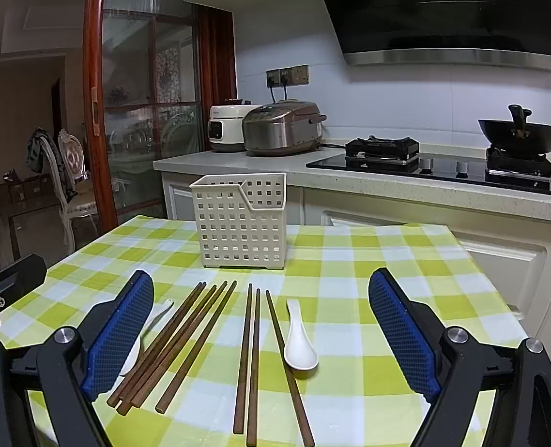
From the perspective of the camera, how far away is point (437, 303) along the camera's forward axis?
36.9 centimetres

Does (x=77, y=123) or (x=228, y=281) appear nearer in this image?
(x=228, y=281)

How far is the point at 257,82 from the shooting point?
1.502 m

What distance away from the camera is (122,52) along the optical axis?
3.719 feet

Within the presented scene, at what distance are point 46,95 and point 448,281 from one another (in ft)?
19.907

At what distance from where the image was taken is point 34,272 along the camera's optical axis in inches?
4.78

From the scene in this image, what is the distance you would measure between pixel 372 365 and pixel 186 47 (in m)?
1.725

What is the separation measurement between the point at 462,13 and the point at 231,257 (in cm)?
104.5

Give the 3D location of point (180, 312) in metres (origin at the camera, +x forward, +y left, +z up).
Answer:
(0.383, 0.128, -0.123)

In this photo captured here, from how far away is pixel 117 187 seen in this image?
4.263 feet

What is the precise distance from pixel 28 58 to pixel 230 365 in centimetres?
565.7

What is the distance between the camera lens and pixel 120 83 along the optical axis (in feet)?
3.880

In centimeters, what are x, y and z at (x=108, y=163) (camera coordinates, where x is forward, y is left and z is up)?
(122.9, 78.1, 26.7)

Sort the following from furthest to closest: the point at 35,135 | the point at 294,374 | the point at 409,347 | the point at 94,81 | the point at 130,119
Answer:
1. the point at 35,135
2. the point at 130,119
3. the point at 94,81
4. the point at 294,374
5. the point at 409,347

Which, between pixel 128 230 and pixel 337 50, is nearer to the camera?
pixel 128 230

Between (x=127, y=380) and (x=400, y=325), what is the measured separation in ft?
0.951

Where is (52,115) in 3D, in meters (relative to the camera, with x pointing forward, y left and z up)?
(4.130, 4.123, 1.903)

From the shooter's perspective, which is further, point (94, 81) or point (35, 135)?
point (35, 135)

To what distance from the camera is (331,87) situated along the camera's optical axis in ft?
4.134

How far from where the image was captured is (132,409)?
0.228 metres

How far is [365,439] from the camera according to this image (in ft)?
0.657

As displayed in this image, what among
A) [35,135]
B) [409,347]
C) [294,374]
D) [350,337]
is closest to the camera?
[409,347]

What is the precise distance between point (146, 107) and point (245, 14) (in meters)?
0.779
